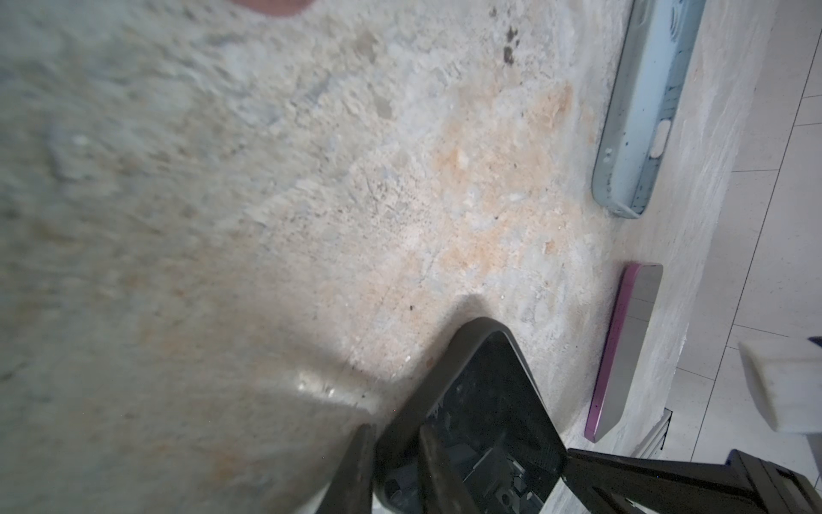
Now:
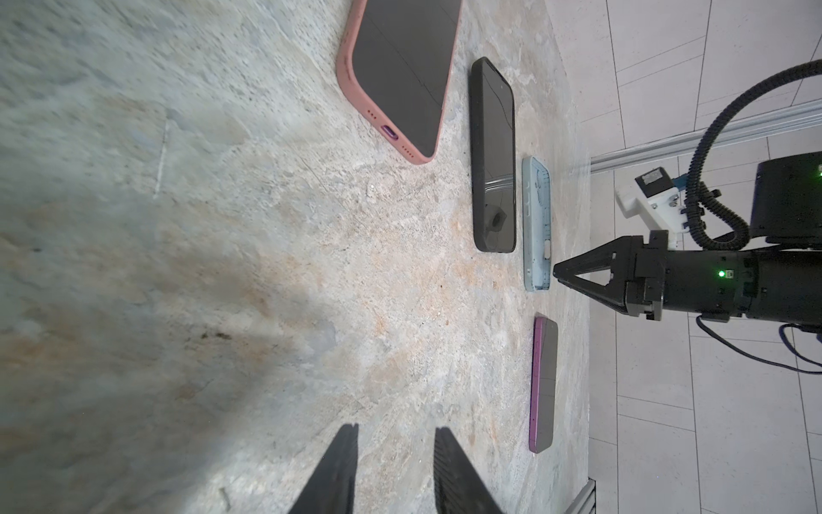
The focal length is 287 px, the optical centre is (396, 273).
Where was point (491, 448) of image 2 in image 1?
hidden
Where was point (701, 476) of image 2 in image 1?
out of view
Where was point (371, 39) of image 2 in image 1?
out of view
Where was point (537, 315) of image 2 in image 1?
[628, 263]
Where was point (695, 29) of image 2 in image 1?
out of view
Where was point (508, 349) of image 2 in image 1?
[566, 338]
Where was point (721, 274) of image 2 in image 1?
moved
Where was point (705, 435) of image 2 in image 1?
out of view
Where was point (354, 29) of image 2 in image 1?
out of view
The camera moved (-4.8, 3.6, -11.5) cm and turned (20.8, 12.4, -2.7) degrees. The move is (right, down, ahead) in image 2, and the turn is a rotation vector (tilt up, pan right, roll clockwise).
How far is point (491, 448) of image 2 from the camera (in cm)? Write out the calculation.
Same point in image 1: hidden, so can't triangulate
Depth: about 25.2 cm
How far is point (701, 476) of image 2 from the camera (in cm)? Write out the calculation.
Same point in image 1: out of view, so can't triangulate
Depth: about 53.9 cm
